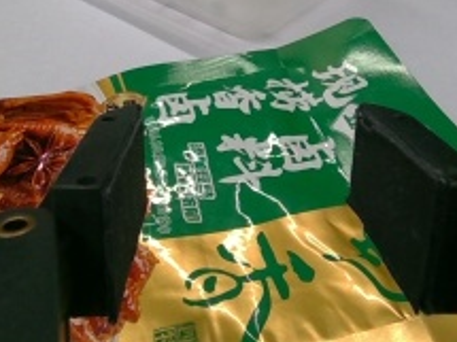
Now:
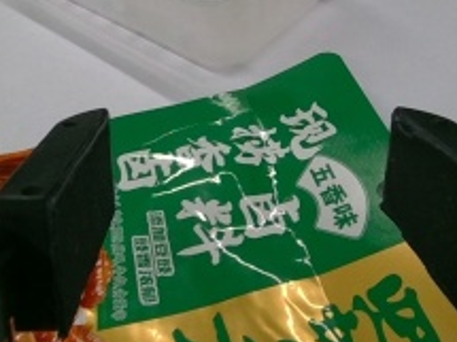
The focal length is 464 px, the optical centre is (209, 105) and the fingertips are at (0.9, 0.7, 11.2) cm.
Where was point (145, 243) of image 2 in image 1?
[187, 170]
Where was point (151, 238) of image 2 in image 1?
[193, 166]
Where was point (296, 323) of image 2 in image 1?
[337, 241]
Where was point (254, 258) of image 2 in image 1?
[292, 187]
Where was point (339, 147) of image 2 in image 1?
[370, 97]
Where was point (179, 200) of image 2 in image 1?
[219, 135]
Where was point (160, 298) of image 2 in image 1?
[203, 218]
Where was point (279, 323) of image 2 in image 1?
[318, 242]
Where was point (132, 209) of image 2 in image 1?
[173, 140]
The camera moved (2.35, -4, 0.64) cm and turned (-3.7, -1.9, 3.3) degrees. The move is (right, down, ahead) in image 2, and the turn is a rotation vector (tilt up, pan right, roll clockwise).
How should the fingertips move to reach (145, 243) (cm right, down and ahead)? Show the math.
In image 1: (187, 170)
Lens distortion: small
Corrected for the turn = (187, 170) rotated by (3.7, 1.9, -3.3) degrees = (205, 140)
Parallax in y = 140 - 243 = -103 px
Pixels from centre = 140 - 105 = 35 px
Depth = (focal length * move down - pixels from centre * move ahead) / parallax = (464 * (-4) - 35 * 0.64) / (-103) = (-1856 - 22.4) / (-103) = -1878.4 / (-103) = 18.2 cm
Right of the camera = (x - centre x) * depth / focal length = (145 - 209) * 18.2 / 464 = -2.5 cm
Down from the camera = (y - centre y) * depth / focal length = (243 - 105) * 18.2 / 464 = 5.4 cm
Offset = (right, down, depth) - fingertips = (-2.5, 5.4, 18.2) - (0.9, 0.7, 11.2) = (-3.4, 4.7, 7.0) cm
Between the fingers? no
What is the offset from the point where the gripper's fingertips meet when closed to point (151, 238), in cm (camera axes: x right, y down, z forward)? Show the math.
In image 1: (193, 166)
Lens distortion: small
Corrected for the turn = (193, 166) rotated by (3.7, 1.9, -3.3) degrees = (211, 136)
Parallax in y = 136 - 238 = -102 px
Pixels from centre = 136 - 105 = 31 px
Depth = (focal length * move down - pixels from centre * move ahead) / parallax = (464 * (-4) - 31 * 0.64) / (-102) = (-1856 - 19.84) / (-102) = -1875.84 / (-102) = 18.4 cm
Right of the camera = (x - centre x) * depth / focal length = (151 - 209) * 18.4 / 464 = -2.3 cm
Down from the camera = (y - centre y) * depth / focal length = (238 - 105) * 18.4 / 464 = 5.3 cm
Offset = (right, down, depth) - fingertips = (-2.3, 5.3, 18.4) - (0.9, 0.7, 11.2) = (-3.2, 4.6, 7.2) cm
Between the fingers? no
